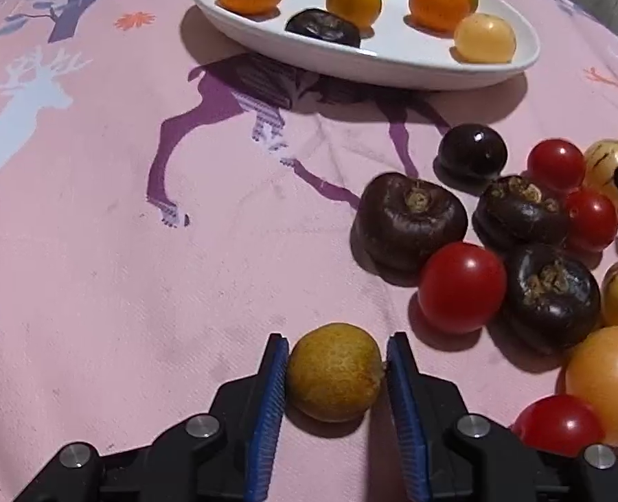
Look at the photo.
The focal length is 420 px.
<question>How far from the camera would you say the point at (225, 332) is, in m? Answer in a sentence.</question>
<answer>The point at (225, 332) appears at a camera distance of 0.133 m.</answer>
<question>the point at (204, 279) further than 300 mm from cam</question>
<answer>no</answer>
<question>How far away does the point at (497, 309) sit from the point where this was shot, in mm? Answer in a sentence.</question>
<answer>From the lens, the point at (497, 309) is about 128 mm away.</answer>
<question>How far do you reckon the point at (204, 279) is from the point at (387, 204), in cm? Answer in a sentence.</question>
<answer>Taking depth into account, the point at (204, 279) and the point at (387, 204) are 7.0 cm apart.</answer>
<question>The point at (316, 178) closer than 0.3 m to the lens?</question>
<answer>yes</answer>
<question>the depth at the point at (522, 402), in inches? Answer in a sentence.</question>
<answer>The depth of the point at (522, 402) is 4.9 in.</answer>
